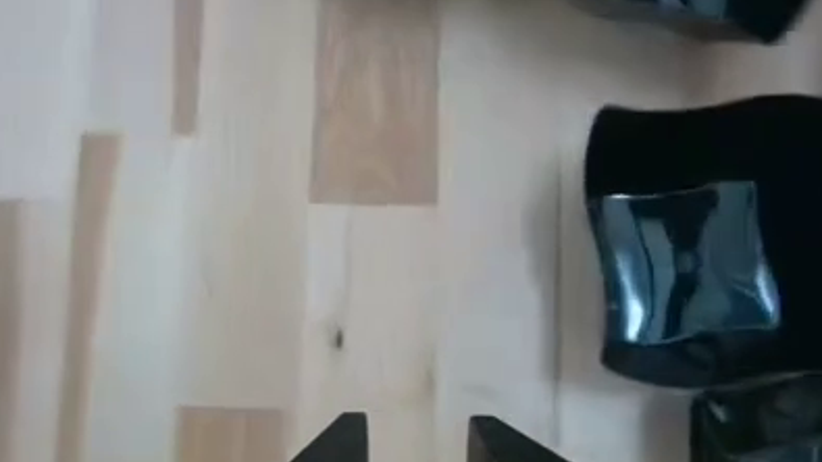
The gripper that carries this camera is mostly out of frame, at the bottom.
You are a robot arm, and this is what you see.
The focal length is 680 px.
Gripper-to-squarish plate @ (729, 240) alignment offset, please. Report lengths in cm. 10.6 cm to the right, then 0.7 cm up
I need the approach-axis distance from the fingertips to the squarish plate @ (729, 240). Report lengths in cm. Approximately 10.9 cm
